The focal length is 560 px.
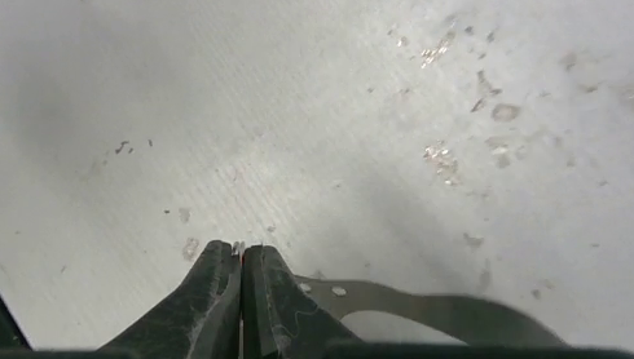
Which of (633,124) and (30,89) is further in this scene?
(30,89)

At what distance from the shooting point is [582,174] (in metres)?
0.240

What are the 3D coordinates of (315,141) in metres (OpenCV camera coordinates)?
(-0.002, -0.017, 0.258)

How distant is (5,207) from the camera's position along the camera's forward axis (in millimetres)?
287

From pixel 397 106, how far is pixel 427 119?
14 millimetres

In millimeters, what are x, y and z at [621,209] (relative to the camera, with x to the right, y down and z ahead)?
(120, 12, 238)

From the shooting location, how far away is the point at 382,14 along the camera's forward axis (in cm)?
25.3

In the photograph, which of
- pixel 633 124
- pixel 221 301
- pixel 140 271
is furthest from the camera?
pixel 140 271

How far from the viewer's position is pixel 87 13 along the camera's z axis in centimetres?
27.8

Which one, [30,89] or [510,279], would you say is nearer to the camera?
[510,279]

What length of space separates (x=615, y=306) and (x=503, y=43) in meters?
0.116

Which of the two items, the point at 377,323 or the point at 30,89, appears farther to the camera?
the point at 30,89

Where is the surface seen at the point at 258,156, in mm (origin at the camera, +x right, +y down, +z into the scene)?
(-28, -11, 263)

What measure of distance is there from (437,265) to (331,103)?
0.085m

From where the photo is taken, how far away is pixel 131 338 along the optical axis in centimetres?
7.9

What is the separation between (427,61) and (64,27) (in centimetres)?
18.4

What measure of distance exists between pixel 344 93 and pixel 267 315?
0.176m

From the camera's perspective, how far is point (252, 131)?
26.3 cm

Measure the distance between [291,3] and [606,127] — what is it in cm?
14.2

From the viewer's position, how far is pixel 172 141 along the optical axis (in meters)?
0.270

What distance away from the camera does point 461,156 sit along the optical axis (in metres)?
0.248

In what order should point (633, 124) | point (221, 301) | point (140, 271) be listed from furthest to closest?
point (140, 271) → point (633, 124) → point (221, 301)

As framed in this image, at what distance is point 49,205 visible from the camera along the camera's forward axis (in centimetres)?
28.2
